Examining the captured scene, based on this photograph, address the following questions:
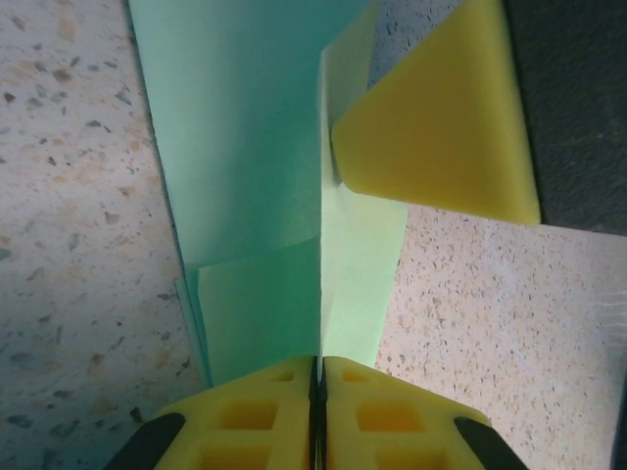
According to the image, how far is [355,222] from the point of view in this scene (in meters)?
0.14

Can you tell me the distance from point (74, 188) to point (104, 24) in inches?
1.66

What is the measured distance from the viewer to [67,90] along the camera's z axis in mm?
83

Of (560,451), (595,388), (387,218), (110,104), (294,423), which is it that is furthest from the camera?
(595,388)

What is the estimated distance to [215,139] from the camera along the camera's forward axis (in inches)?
4.14

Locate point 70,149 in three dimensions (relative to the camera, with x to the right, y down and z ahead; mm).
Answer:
(-52, -18, 81)

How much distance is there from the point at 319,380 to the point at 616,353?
38.6 centimetres

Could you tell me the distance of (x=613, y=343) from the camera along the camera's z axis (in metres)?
0.34

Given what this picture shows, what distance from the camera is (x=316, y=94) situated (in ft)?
0.43

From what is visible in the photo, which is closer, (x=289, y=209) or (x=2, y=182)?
(x=2, y=182)

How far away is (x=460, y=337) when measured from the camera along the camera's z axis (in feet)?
0.56

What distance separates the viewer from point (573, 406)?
249 mm

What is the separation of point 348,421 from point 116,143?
0.254ft

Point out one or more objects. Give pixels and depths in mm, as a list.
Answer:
- paper [256, 196]: 111 mm

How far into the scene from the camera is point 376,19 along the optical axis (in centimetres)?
17.3

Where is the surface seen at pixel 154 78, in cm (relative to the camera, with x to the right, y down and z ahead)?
(-4.1, -4.0, 9.7)

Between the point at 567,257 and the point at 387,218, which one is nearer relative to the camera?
the point at 387,218

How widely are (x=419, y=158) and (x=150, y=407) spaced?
76 millimetres
